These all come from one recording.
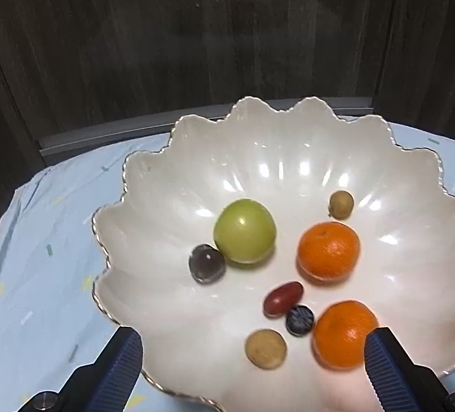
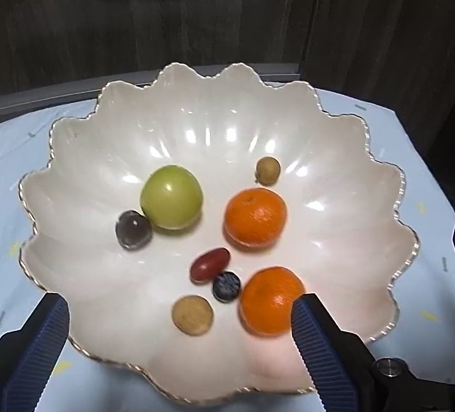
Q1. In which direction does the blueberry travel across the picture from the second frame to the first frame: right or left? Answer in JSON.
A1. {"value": "right"}

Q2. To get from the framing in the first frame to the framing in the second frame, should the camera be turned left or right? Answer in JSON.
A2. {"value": "right"}

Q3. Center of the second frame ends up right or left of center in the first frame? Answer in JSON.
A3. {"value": "right"}

